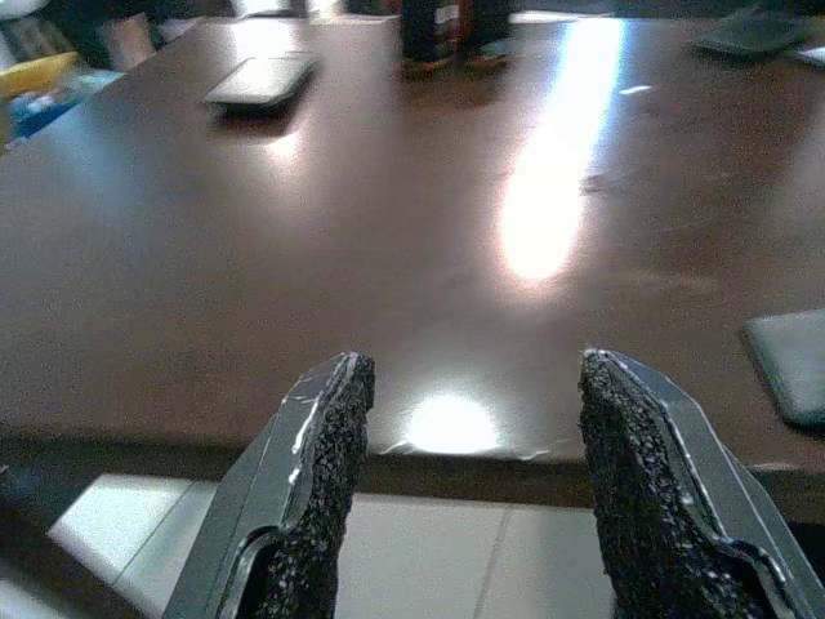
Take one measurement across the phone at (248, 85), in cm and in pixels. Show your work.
Real span ~ 8.5 cm
Endpoints: (210, 90), (308, 78)
Span in the image = sqrt((308 - 210)**2 + (90 - 78)**2) = 99 px
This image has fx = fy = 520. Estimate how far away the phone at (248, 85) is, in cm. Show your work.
Distance from the camera = focal length * real span / span in the image = 520 * 8.5 / 99 = 44.6 cm
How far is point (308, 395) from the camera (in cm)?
8.9
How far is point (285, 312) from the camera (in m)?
0.25
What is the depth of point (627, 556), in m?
0.08
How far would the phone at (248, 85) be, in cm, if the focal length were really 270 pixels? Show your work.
Distance from the camera = focal length * real span / span in the image = 270 * 8.5 / 99 = 23.2 cm
